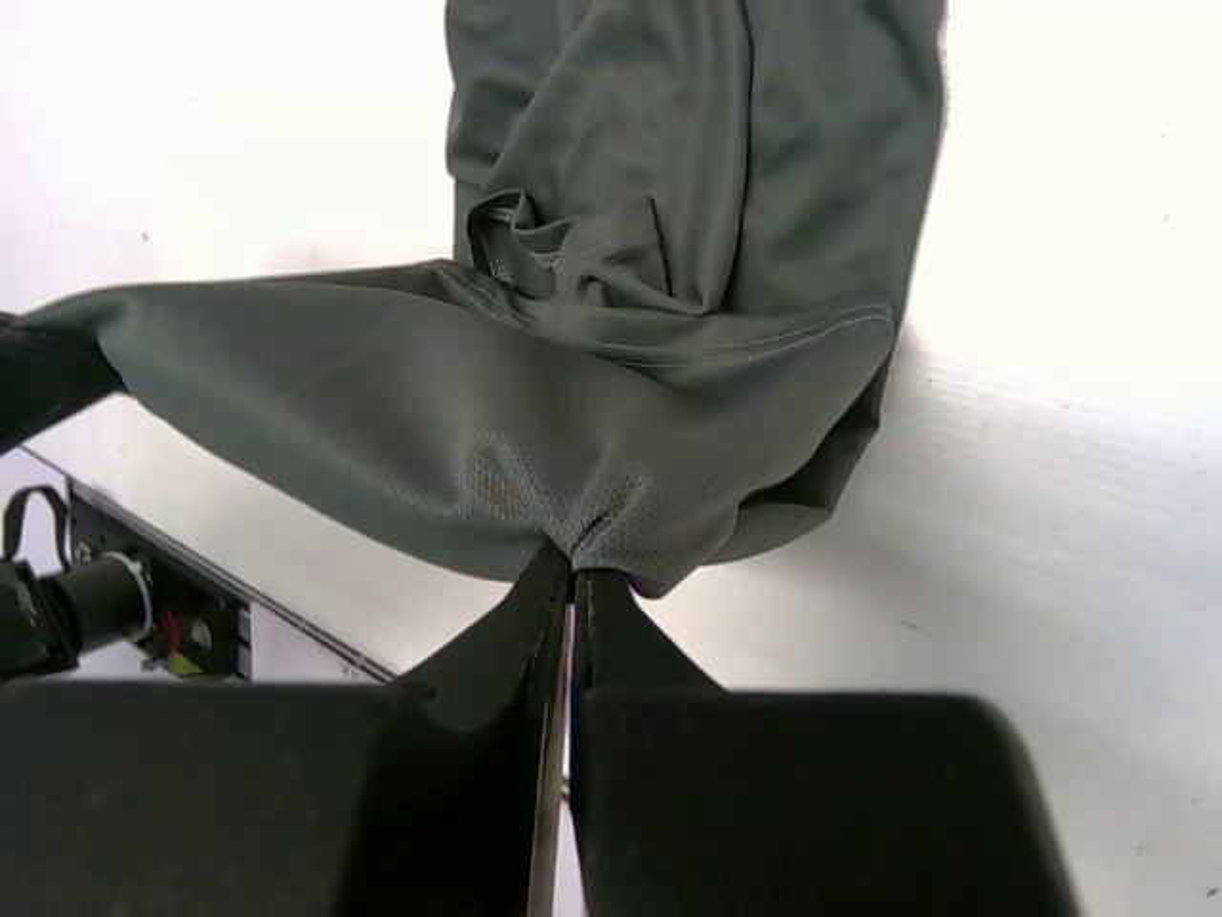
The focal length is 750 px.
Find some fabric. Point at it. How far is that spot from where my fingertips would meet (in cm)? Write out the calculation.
Where the fingertips would meet: at (579, 553), depth ≈ 14.9 cm
Fabric: at (732, 151), depth ≈ 26.4 cm
Ahead = object depth - fingertip depth = 26.4 - 14.9 = 11.5 cm
Right of the fingertips ≈ 4.9 cm
Down from the fingertips ≈ -12.9 cm
Straight-line distance = sqrt(ahead^2 + right^2 + down^2) = sqrt(11.5^2 + 4.9^2 + (-12.9)^2) = 18.0 cm
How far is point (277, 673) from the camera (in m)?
0.497
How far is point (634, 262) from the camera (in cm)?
28.3
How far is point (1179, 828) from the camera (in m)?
0.253
